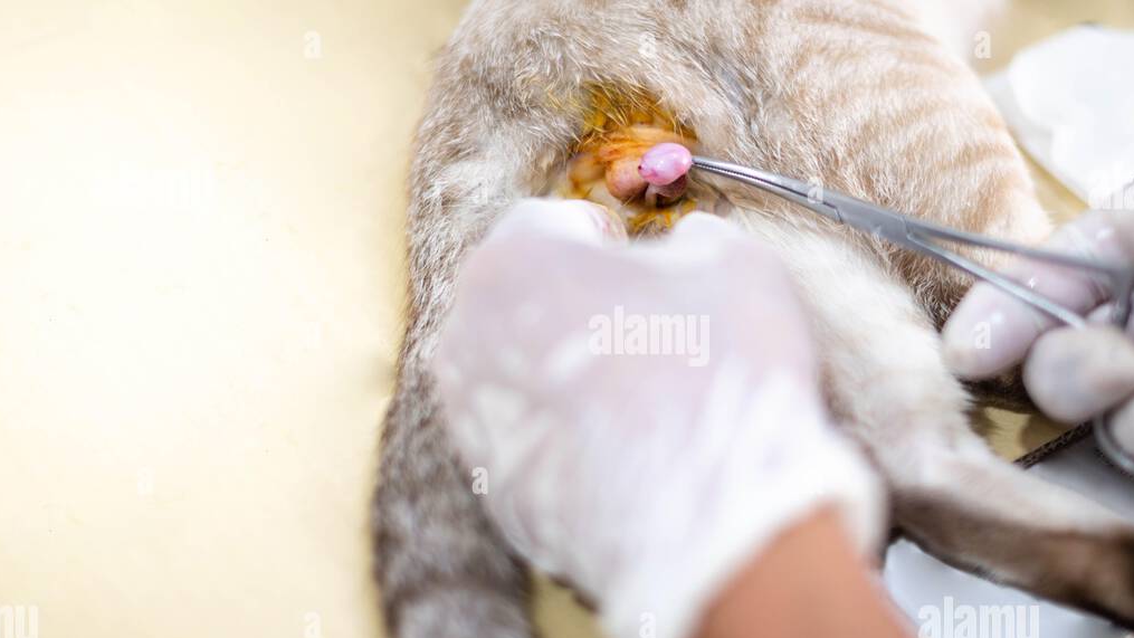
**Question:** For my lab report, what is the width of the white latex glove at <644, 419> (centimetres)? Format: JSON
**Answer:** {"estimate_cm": 10.5}

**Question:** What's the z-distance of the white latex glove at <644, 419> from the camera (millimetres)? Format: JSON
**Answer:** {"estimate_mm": 252}

